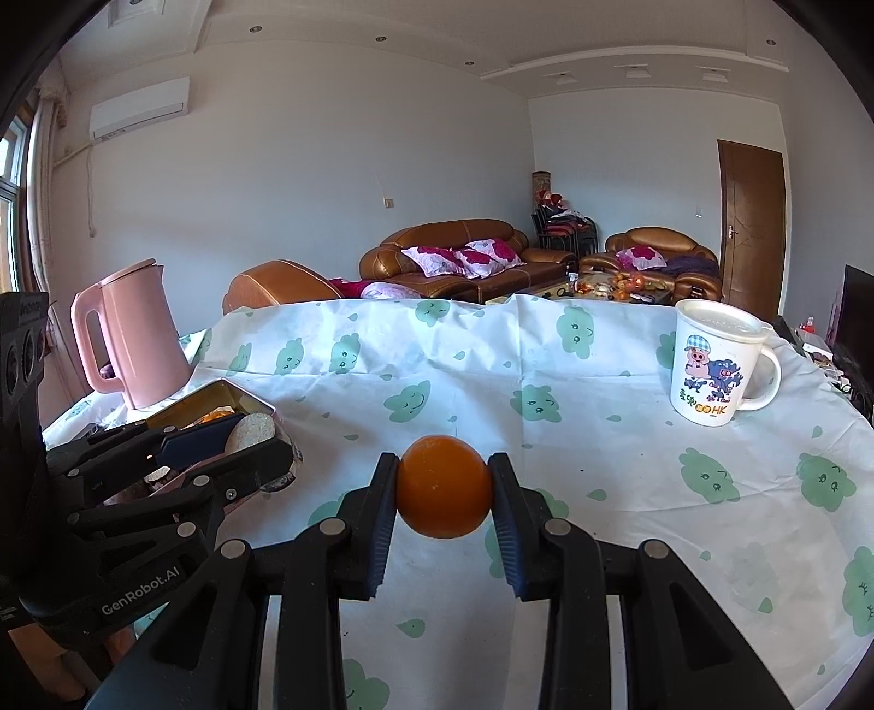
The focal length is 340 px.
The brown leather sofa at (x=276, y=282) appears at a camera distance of 1.288 m.
